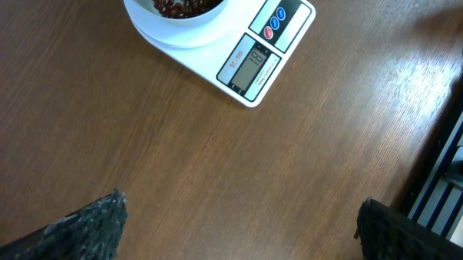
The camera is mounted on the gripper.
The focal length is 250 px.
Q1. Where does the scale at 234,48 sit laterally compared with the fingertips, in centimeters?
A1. left 1.4 centimeters

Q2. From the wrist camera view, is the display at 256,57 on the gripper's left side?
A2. no

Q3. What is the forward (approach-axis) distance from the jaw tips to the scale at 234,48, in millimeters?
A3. approx. 242 millimeters

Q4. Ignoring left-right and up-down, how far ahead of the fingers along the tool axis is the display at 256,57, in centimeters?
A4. approx. 24.1 centimeters

